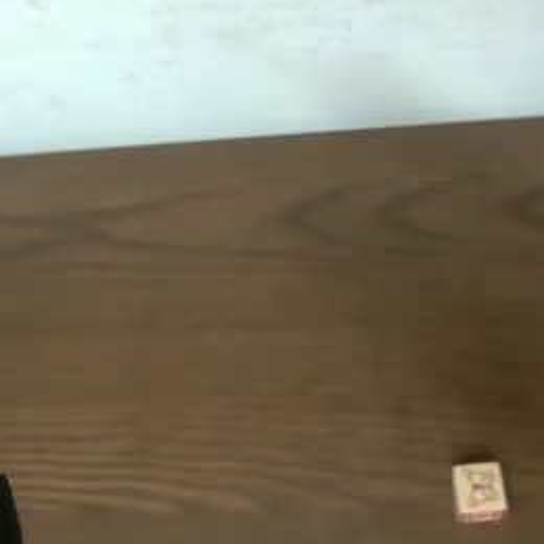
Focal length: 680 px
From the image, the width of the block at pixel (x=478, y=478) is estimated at 3 cm.
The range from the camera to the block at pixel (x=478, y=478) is 44 cm.
